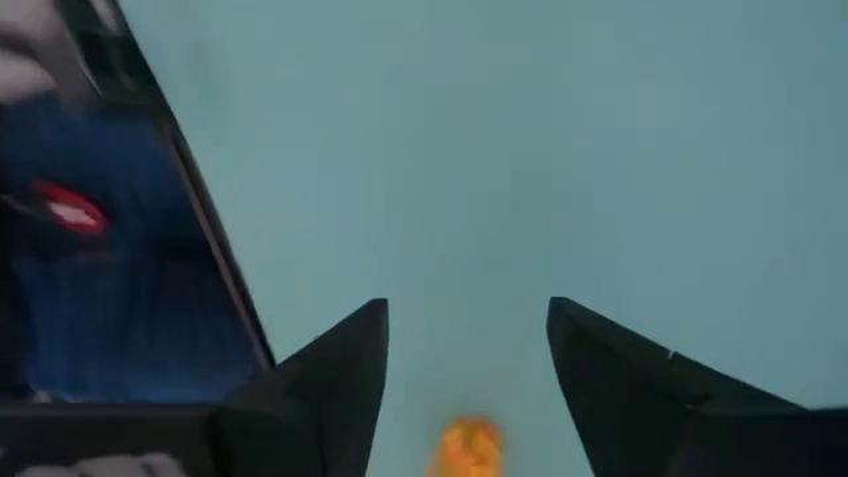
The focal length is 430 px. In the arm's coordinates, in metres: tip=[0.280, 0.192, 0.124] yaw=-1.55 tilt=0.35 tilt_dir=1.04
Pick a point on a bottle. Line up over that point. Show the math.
Bottle: pixel (465, 448)
Where the gripper would land: (515, 237)
Error right in the picture ≈ -0.023 m
Error up in the picture ≈ -0.124 m
Picture right, in the arm's axes = (cos(yaw), sin(yaw)) = (cos(-1.55), sin(-1.55)) = (0.021, -1.000)
Picture up, in the arm's axes = (-sin(yaw), cos(yaw)) = (1.000, 0.021)
Move = error right × picture right + error up × picture up = -0.023 × (0.021, -1.000) + (-0.124) × (1.000, 0.021) = (-0.124, 0.020) m
New position = tip + move = (0.280, 0.192) + (-0.124, 0.020) = (0.156, 0.212) m
Distance to move = √((-0.124)² + 0.020²) = 0.126 m
Lined up before the move (within 0.02 m)? 0.126 ≥ 0.02, so no
